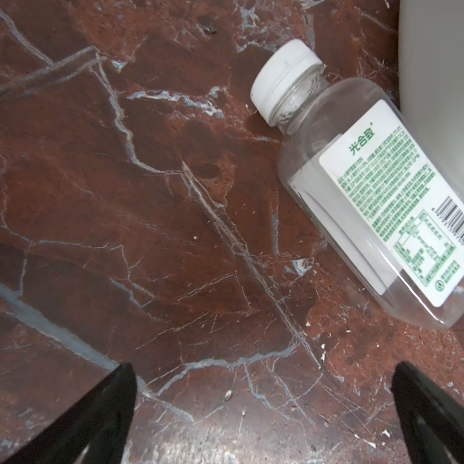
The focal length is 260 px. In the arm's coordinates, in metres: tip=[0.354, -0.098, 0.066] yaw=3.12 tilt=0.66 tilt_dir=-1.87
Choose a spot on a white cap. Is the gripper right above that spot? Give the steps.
White cap: at (293, 60)
Going straight down, the gripper lands at: (240, 343)
Error right in the picture: about 0.018 m
Error up in the picture: about 0.133 m
Picture right, in the arm's axes = (cos(yaw), sin(yaw)) = (cos(3.12), sin(3.12)) = (-1.000, 0.022)
Picture up, in the arm's axes = (-sin(yaw), cos(yaw)) = (-0.022, -1.000)
Move = error right * picture right + error up * picture up = 0.018 * (-1.000, 0.022) + 0.133 * (-0.022, -1.000) = (-0.021, -0.133) m
Target = tip + move = (0.354, -0.098) + (-0.021, -0.133) = (0.333, -0.231) m
Distance to move = sqrt((-0.021)^2 + (-0.133)^2) = 0.135 m
Lined up (within 0.02 m)? 0.135 >= 0.02, so no
